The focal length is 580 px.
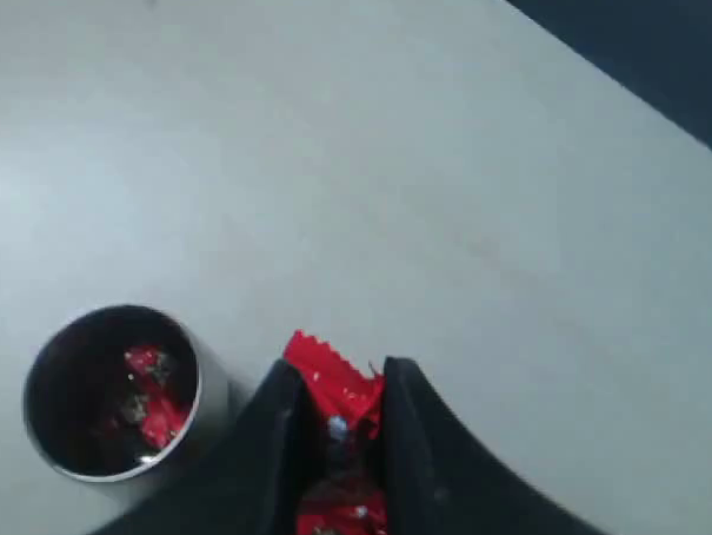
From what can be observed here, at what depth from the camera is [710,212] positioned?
13.96 inches

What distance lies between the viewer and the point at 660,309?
0.327 meters

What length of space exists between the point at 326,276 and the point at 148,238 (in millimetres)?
103

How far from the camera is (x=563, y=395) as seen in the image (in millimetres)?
305

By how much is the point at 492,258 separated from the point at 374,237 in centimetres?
6.8

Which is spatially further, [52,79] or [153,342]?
[52,79]

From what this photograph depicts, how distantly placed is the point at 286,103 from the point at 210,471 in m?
0.321

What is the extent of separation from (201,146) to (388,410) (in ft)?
0.956

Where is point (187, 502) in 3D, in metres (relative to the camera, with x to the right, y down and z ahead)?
(-0.020, 0.027, 0.069)

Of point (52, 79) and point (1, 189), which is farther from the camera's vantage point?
point (52, 79)

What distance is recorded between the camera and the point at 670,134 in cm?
37.6

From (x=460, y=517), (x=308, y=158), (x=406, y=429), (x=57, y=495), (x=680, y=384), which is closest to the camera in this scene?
(x=460, y=517)

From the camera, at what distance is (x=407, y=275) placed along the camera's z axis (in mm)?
327

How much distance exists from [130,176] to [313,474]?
0.305 meters

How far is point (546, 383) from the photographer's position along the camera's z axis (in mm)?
307

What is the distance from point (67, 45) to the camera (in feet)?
1.229

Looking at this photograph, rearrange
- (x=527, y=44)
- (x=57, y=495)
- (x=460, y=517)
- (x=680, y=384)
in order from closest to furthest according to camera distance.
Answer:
1. (x=460, y=517)
2. (x=57, y=495)
3. (x=680, y=384)
4. (x=527, y=44)

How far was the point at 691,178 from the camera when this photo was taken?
36.4cm

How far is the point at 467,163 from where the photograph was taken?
359 mm

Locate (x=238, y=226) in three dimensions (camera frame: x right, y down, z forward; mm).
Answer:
(-68, -23, 333)

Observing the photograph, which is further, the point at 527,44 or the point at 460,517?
the point at 527,44

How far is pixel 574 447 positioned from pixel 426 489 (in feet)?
0.834

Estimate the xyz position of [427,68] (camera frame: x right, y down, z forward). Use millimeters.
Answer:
(48, -133, 386)
